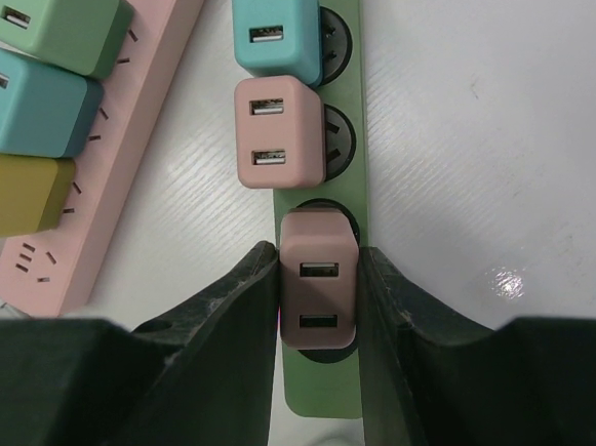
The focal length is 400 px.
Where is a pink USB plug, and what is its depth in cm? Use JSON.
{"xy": [319, 280], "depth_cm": 12.8}
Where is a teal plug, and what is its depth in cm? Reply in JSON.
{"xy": [277, 19], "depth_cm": 14.0}
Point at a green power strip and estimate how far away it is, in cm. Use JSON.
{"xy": [318, 389], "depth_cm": 19.9}
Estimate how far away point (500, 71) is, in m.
0.204
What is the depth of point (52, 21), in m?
0.157
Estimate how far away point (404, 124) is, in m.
0.212
